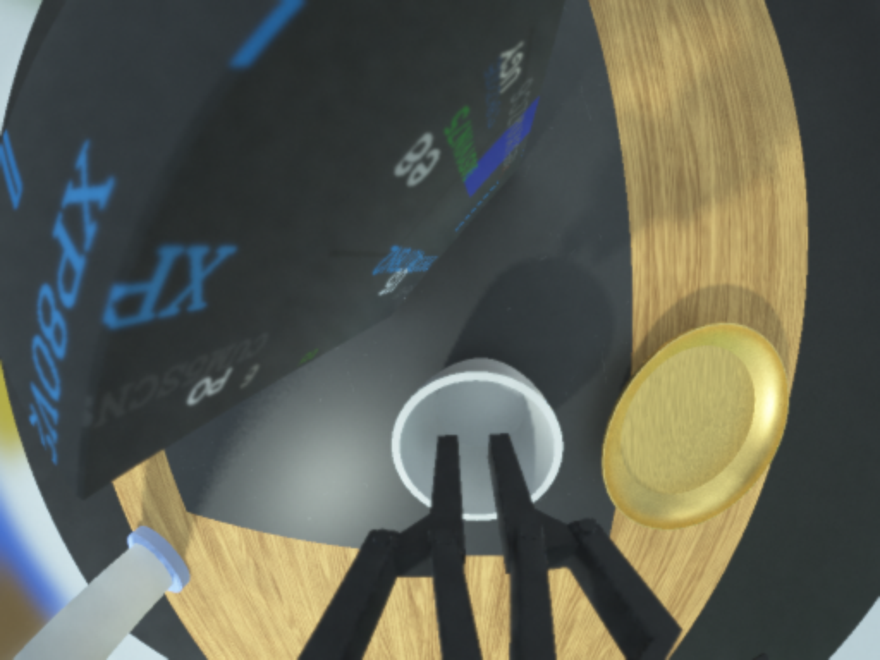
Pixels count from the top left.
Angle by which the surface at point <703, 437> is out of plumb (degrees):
90 degrees
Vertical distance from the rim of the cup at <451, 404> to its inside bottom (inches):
2 in
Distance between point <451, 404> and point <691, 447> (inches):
6 in
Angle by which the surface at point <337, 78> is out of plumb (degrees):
0 degrees
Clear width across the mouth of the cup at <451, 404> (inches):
3 in
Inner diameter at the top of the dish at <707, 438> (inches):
5 in
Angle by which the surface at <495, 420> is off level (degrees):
0 degrees
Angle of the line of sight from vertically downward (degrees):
13 degrees
